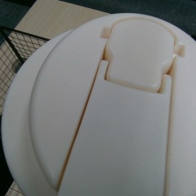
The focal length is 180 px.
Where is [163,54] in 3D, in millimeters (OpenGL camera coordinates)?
(26, 17, -69)

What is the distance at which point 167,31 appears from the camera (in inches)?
2.95

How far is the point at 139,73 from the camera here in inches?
2.57

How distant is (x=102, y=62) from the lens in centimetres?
6.9

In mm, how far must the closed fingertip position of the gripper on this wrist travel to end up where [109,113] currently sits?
55

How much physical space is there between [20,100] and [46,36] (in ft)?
1.535

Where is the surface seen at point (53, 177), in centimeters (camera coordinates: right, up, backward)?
(-1.3, -2.4, -5.2)

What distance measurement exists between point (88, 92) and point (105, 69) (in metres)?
0.012

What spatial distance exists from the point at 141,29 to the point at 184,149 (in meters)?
0.051

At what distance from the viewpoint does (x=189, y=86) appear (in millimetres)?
64

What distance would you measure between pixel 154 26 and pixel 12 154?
0.248 ft

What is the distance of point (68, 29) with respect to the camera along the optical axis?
19.68 inches

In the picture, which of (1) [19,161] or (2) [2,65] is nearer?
(1) [19,161]

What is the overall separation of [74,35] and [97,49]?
0.044 feet

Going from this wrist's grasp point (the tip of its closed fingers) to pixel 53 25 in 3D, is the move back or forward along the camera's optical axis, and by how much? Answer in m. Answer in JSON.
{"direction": "forward", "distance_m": 0.394}

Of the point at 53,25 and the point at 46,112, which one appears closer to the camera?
the point at 46,112

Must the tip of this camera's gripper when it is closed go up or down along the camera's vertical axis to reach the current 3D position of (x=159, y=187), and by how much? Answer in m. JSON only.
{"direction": "down", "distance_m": 0.018}

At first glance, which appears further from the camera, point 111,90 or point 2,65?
point 2,65

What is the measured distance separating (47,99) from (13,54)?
465 mm

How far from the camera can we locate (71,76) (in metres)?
0.067

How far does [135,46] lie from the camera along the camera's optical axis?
0.071 metres

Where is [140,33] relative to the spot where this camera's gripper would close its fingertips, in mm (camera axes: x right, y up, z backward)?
(8, 35, 39)

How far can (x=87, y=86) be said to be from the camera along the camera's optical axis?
65 millimetres

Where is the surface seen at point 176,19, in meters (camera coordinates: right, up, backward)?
(0.581, 0.582, -1.297)

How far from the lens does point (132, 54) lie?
0.069 metres
